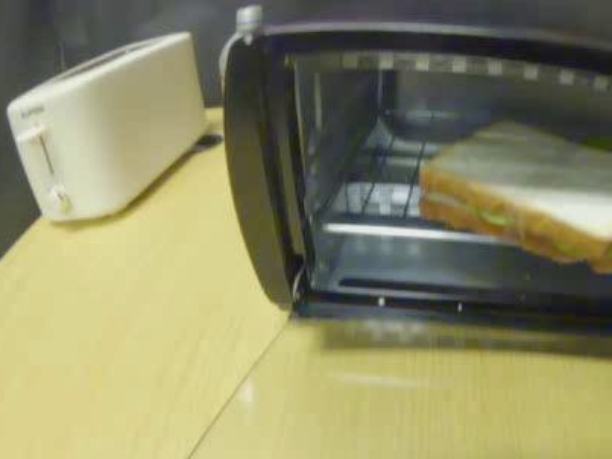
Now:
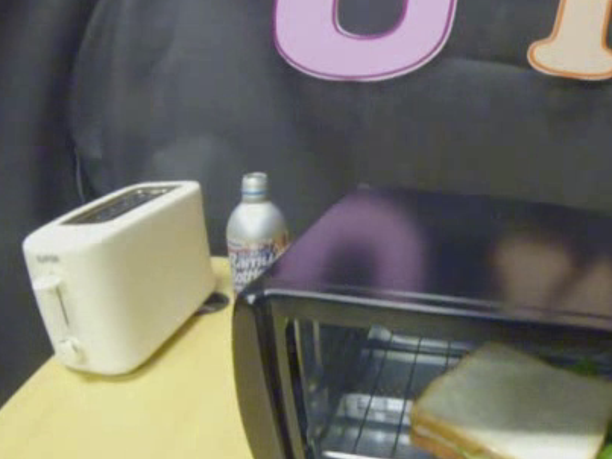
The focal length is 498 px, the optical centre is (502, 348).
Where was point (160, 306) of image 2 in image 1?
[149, 146]
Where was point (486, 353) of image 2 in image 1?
[500, 130]
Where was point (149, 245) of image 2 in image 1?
[137, 86]
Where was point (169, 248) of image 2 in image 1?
[158, 91]
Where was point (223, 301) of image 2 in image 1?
[217, 140]
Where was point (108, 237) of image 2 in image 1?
[93, 79]
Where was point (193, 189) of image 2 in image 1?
[183, 38]
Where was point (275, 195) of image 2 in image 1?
hidden
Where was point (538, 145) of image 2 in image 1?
out of view
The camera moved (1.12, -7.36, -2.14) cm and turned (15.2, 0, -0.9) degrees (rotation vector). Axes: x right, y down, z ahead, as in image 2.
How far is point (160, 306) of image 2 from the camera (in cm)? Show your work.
Match in image 1: (149, 146)
Lens distortion: too large to triangulate
Estimated depth ≈ 41.2 cm
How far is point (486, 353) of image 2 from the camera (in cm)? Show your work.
Match in image 1: (500, 130)
Lens distortion: too large to triangulate
Estimated depth ≈ 31.4 cm
